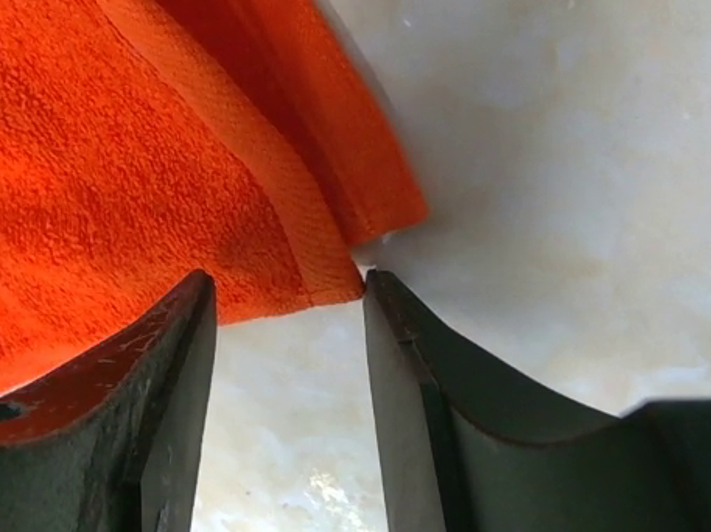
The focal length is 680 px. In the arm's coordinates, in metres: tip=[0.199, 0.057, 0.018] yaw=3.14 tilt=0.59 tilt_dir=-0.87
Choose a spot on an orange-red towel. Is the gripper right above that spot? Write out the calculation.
Orange-red towel: at (42, 114)
Where the gripper would land: (296, 277)
Error right in the picture ~ -0.064 m
Error up in the picture ~ 0.031 m
Picture right, in the arm's axes = (cos(yaw), sin(yaw)) = (cos(3.14), sin(3.14)) = (-1.000, 0.002)
Picture up, in the arm's axes = (-sin(yaw), cos(yaw)) = (-0.002, -1.000)
Move = error right * picture right + error up * picture up = -0.064 * (-1.000, 0.002) + 0.031 * (-0.002, -1.000) = (0.064, -0.031) m
New position = tip + move = (0.199, 0.057) + (0.064, -0.031) = (0.263, 0.026) m
Distance to move = sqrt(0.064**2 + (-0.031)**2) = 0.071 m
Lined up (within 0.02 m)? 0.071 >= 0.02, so no
